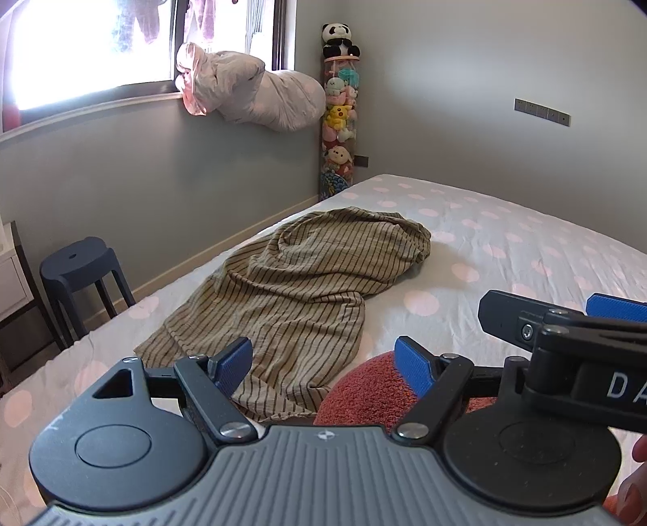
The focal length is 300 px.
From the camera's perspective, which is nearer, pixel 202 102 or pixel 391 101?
pixel 202 102

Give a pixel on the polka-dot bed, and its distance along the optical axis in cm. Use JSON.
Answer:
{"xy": [505, 251], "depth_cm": 76.2}

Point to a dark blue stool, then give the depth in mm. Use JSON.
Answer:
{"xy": [81, 271], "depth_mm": 666}

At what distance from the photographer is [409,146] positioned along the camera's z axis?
1.989m

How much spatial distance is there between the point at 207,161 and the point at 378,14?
1.669 m

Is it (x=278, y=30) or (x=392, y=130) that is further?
(x=392, y=130)

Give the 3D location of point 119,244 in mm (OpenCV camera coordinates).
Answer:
(-932, -108, 1138)

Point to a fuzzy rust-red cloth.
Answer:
(372, 393)

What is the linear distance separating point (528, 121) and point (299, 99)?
1.504 meters

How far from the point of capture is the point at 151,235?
1274mm

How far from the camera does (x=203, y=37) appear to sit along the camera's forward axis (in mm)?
1145

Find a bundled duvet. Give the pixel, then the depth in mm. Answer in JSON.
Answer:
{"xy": [250, 89], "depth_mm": 1237}

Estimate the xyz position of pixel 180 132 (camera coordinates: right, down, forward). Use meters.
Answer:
(-0.681, -0.639, 1.206)

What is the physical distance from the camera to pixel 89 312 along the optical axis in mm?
1024

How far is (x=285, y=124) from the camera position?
163.7 cm

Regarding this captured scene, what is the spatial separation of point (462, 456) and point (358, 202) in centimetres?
103.4

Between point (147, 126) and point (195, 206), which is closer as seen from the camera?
point (147, 126)

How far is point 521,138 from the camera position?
157.6 cm

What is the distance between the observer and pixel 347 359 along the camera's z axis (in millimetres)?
411

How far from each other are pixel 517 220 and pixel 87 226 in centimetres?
174.9

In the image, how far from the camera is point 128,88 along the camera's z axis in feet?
2.896
